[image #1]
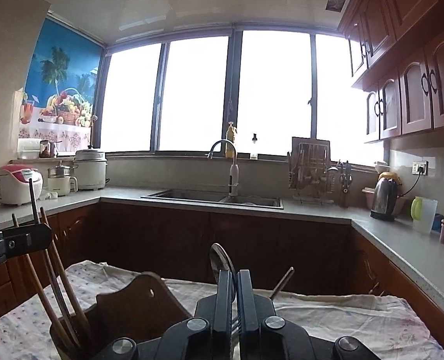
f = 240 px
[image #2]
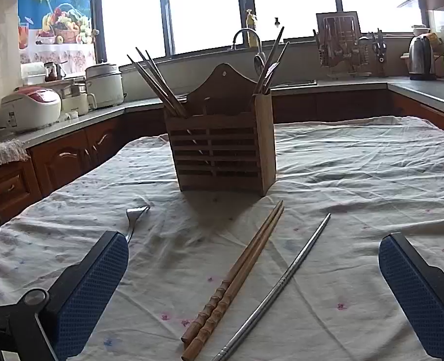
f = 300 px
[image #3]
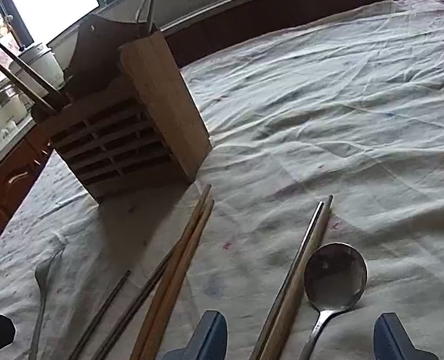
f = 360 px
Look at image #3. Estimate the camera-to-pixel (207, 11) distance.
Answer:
~116.1 centimeters.
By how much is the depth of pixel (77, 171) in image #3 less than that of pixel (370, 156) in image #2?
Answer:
10.0 centimeters.
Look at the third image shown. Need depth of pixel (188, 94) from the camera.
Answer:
~32.4 centimeters.
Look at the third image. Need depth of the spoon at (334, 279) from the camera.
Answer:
~15.8 centimeters.
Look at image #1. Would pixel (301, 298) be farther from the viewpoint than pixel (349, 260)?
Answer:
No.
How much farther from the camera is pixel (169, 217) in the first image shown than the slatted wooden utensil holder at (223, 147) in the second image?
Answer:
78.5 centimeters.
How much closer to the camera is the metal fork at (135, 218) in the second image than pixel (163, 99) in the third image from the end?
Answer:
152.2 centimeters.
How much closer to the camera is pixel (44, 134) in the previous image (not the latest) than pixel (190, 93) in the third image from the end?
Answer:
77.5 centimeters.
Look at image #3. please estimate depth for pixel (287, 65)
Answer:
~44.1 centimeters.
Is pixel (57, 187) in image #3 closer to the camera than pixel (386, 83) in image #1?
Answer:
Yes.
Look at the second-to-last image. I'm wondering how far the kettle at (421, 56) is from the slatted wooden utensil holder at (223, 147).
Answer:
~125.3 centimeters.
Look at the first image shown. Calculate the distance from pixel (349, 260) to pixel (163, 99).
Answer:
~176.7 centimeters.
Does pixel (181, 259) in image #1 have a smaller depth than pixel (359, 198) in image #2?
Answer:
No.
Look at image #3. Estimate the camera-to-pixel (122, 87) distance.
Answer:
~26.8 centimeters.
